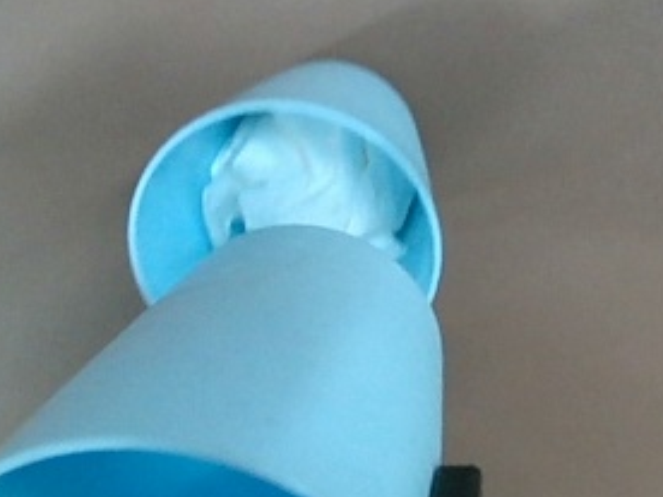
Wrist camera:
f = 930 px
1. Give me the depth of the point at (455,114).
29.4 centimetres
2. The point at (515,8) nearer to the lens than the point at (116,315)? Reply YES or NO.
YES
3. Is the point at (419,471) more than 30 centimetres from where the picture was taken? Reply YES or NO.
NO
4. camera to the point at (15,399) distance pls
35.8 centimetres
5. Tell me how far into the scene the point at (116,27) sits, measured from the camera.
29.7 centimetres
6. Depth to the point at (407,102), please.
29.4 centimetres
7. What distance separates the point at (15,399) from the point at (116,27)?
14.3 centimetres
